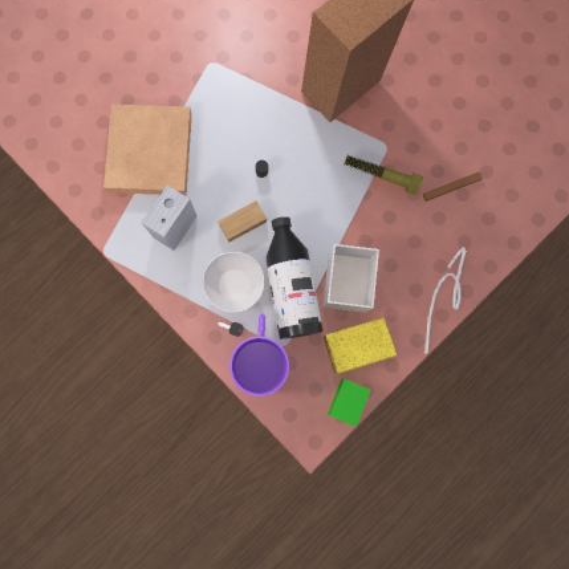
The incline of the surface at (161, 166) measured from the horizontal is 0 degrees.
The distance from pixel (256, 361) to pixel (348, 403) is 15.4 centimeters.
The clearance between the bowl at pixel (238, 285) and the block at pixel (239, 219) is 3.0 centimeters.
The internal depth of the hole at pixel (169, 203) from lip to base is 0.7 centimeters.
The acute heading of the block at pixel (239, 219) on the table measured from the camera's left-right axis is 29 degrees.
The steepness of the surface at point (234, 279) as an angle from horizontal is 0 degrees.
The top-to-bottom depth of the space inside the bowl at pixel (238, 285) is 3.0 centimeters.
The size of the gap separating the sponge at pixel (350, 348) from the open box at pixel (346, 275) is 1.6 centimeters.
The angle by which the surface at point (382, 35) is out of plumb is 1 degree.
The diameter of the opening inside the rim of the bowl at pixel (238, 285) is 9.2 centimeters.
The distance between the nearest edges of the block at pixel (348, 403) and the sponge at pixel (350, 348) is 1.0 centimeters.
